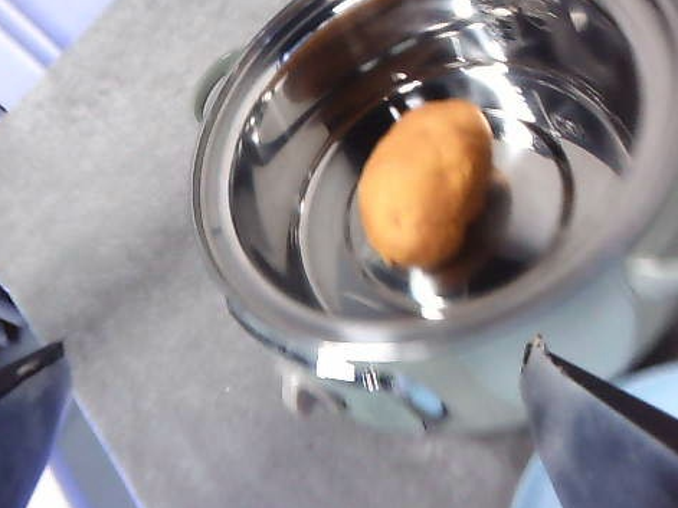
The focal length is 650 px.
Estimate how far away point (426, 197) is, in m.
0.321
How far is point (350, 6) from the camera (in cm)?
36.3
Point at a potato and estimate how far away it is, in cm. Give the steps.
Location: (423, 180)
Edge pixels: (382, 256), (474, 104)
Span in pixels = sqrt((474 - 382)^2 + (256 - 104)^2) = 178 px
True span: about 9.2 cm
Depth = focal length * true span / span in pixels = 650 * 9.2 / 178 = 33.6 cm
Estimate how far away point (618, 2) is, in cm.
28.9
